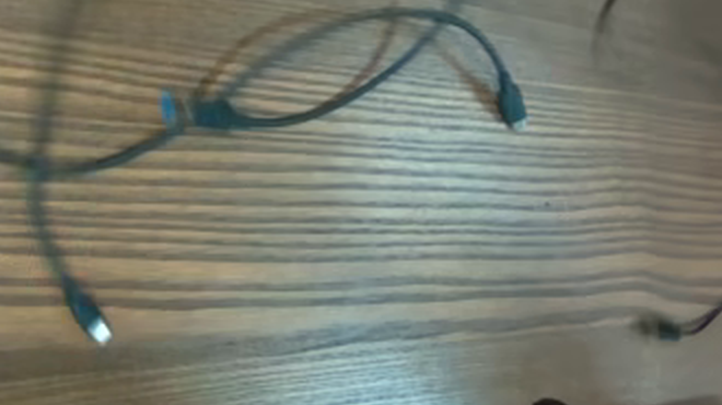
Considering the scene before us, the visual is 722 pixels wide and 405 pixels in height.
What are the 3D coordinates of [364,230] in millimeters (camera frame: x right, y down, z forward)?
(0, 15, 378)

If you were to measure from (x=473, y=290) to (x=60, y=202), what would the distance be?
0.239 meters

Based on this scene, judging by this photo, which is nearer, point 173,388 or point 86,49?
point 86,49

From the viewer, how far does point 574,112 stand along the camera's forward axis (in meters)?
0.453

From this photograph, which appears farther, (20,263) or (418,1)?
(418,1)

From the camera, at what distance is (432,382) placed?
16.35 inches

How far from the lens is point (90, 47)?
289 mm

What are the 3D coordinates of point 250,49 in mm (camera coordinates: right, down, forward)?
(-53, -73, 331)

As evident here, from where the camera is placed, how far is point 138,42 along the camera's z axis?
301mm

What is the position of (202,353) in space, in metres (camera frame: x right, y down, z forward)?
(-0.076, 0.072, 0.335)

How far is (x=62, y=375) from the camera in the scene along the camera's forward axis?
0.981ft

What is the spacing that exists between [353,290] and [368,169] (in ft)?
0.208

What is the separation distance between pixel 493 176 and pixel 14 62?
0.874 ft

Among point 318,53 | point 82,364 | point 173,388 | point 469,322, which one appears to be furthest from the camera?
point 469,322

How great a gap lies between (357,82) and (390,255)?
0.308 ft

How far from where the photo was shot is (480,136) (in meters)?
0.415

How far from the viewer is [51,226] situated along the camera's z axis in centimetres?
28.9

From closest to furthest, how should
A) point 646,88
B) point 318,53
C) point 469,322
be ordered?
point 318,53 < point 469,322 < point 646,88

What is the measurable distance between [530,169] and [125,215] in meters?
0.242

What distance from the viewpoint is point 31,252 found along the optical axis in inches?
11.24

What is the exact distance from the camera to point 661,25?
0.488 m

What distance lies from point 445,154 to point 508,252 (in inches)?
3.01

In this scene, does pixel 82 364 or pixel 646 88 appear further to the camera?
pixel 646 88
